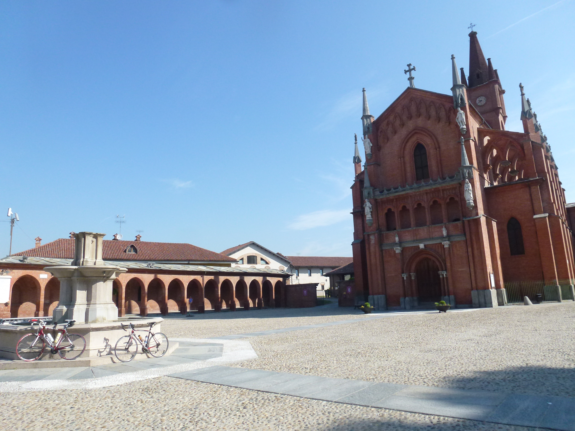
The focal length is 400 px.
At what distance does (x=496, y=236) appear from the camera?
30.7 metres

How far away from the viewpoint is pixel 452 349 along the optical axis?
35.1ft

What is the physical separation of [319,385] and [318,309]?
105 feet

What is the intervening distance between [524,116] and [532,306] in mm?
16255

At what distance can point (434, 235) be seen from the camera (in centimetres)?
3039

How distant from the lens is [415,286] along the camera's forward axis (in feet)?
102

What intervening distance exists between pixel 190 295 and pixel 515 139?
33565 millimetres

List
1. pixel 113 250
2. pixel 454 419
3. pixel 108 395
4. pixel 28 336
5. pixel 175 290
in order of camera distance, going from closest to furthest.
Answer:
pixel 454 419
pixel 108 395
pixel 28 336
pixel 175 290
pixel 113 250

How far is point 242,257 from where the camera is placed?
66.6m

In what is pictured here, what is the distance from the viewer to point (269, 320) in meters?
25.9

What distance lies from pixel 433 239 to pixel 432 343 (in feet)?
64.4

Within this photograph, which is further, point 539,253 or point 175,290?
point 175,290

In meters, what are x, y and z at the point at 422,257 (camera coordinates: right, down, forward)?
(10.51, 3.27, 31.25)

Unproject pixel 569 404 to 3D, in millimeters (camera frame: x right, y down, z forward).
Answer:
(3830, 2570, 5477)

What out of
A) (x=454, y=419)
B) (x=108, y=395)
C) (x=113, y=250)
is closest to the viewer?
(x=454, y=419)

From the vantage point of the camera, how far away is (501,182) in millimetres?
36625

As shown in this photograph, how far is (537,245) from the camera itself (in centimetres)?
3044

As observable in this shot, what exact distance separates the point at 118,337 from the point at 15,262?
73.6 ft

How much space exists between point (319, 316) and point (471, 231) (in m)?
12.4

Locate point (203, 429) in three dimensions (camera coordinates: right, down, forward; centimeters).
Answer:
(-106, 271, 510)

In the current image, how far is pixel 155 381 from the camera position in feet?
25.7

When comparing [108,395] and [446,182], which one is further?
[446,182]

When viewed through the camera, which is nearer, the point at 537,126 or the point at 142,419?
the point at 142,419
